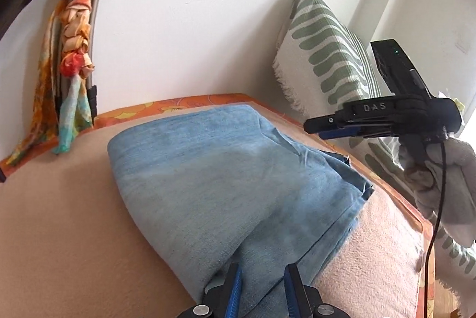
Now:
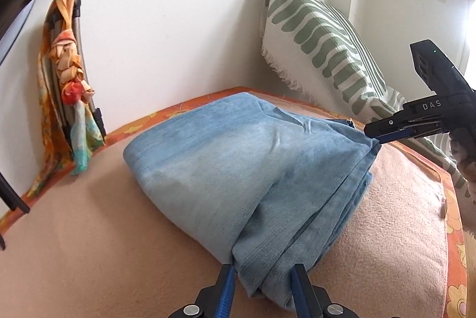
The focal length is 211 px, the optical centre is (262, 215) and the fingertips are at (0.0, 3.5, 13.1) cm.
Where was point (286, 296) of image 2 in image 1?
out of view
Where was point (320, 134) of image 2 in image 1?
[315, 169]
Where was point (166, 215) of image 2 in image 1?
[140, 229]
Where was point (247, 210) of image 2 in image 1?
[227, 249]
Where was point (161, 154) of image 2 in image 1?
[146, 157]
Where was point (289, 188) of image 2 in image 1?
[274, 228]
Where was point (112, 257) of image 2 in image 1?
[78, 261]
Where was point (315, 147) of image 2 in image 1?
[308, 184]
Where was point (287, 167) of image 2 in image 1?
[276, 205]
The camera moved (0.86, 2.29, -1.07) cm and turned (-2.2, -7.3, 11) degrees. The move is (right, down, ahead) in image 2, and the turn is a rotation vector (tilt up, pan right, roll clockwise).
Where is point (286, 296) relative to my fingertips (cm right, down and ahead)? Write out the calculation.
Same point in image 1: out of view, so can't triangulate
Depth by eye ≈ 12.3 cm
Right of the camera ≈ 1.5 cm
Down from the camera ≈ 5.0 cm
Offset = (right, down, depth) − fingertips = (1.5, 5.0, 12.3) − (0.0, 3.5, 13.1) = (1.5, 1.5, -0.8) cm
Between the fingers? maybe
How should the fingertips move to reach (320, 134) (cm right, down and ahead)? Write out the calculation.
Same point in image 1: (315, 169)
Lens distortion: too large to triangulate
Depth by eye ≈ 23.9 cm
Right of the camera ≈ 7.0 cm
Down from the camera ≈ -10.0 cm
Offset = (right, down, depth) − fingertips = (7.0, -10.0, 23.9) − (0.0, 3.5, 13.1) = (7.0, -13.5, 10.8) cm
Between the fingers? no
